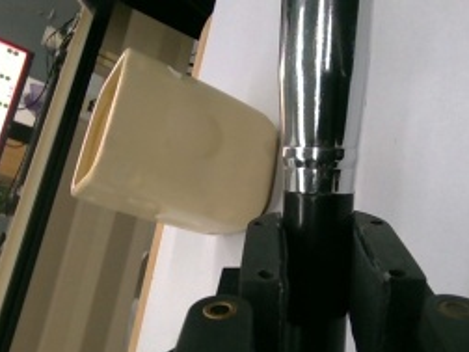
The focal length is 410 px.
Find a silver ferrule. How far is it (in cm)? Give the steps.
Pixel: (321, 116)
Edges: (281, 96), (356, 96)
Size in the image = 356 - 281 = 75 px
True size ≈ 1.5 cm
Depth = focal length × true size / size in the image = 410 × 1.5 / 75 = 8.2 cm
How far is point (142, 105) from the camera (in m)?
0.219
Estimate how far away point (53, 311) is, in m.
1.291
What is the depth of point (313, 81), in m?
0.076
